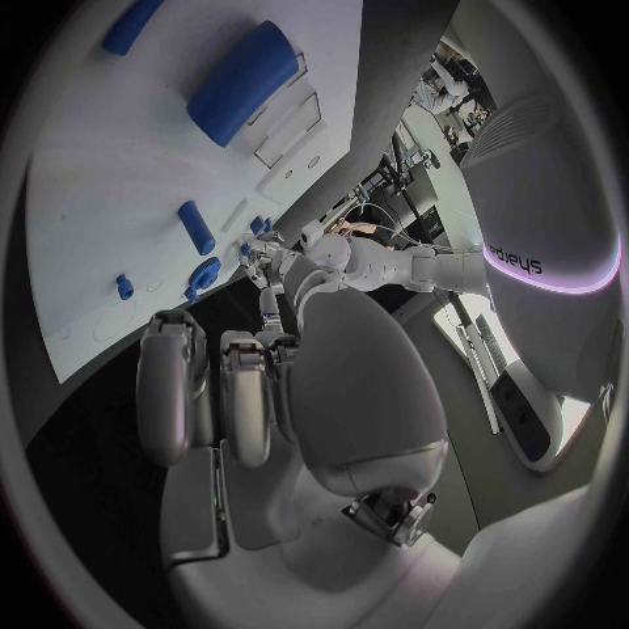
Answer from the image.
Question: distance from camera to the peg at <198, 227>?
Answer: 11.5 cm.

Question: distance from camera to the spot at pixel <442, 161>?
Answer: 195.2 cm.

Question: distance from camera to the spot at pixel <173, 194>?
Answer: 9.7 cm.

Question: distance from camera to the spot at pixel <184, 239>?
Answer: 15.0 cm.

